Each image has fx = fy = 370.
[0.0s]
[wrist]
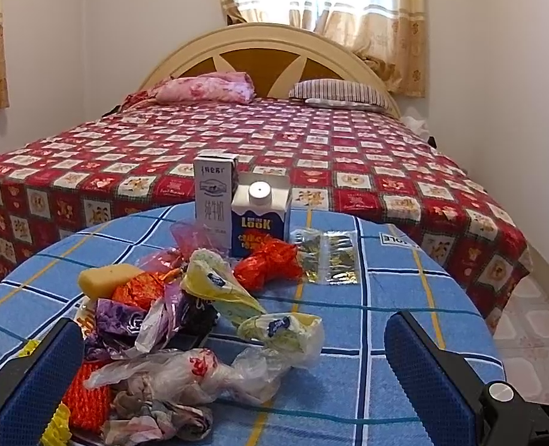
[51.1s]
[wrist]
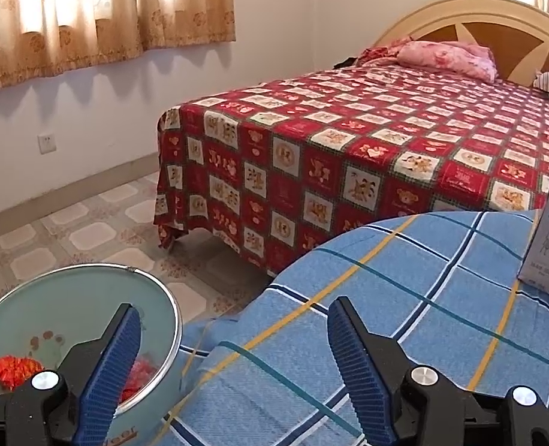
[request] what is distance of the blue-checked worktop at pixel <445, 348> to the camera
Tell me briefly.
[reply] Looks like 281 mm.
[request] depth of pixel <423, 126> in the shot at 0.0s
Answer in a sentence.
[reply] It's about 2135 mm away.
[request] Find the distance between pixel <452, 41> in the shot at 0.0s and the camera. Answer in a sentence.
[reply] It's 2245 mm away.
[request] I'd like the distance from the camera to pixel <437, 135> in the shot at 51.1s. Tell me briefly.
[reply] 796 mm, roughly.
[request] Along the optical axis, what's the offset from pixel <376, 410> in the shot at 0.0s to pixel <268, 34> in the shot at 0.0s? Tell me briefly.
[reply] Around 2121 mm deeper.
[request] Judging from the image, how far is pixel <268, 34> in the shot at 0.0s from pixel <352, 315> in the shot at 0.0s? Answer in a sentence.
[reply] My estimate is 2465 mm.
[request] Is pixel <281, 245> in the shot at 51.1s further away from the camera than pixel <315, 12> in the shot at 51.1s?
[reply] no
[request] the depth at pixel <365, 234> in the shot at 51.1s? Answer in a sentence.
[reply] The depth is 417 mm.
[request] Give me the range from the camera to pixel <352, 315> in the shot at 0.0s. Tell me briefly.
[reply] Around 388 mm.
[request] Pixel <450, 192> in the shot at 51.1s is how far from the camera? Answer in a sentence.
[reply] That's 605 mm.
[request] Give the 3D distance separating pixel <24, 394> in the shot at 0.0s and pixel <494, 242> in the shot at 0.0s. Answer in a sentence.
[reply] They're about 829 mm apart.
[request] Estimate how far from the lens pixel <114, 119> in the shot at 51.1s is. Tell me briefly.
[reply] 1738 mm.
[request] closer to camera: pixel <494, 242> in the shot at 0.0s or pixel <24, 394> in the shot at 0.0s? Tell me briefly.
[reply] Pixel <24, 394> in the shot at 0.0s, it seems.
